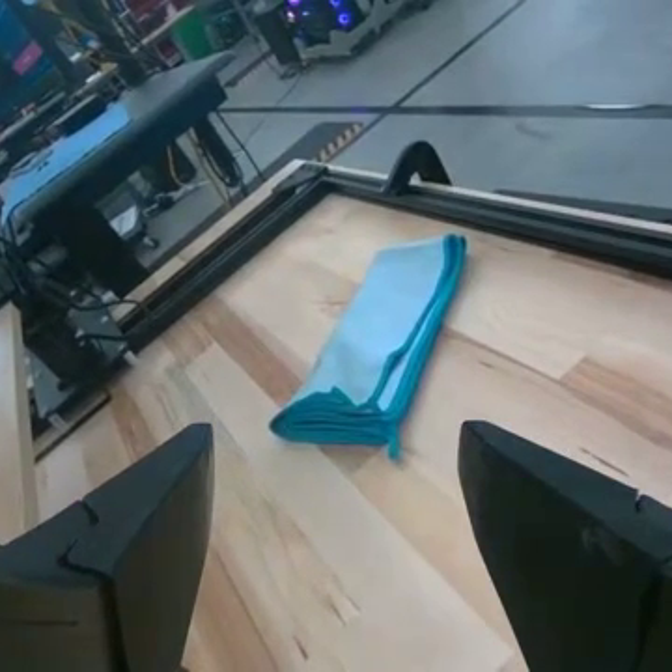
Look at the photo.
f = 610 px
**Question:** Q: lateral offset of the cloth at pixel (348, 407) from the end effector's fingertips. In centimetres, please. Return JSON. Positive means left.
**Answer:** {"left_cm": -3.6}

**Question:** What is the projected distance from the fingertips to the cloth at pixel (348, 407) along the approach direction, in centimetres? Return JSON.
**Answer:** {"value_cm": 27.1}

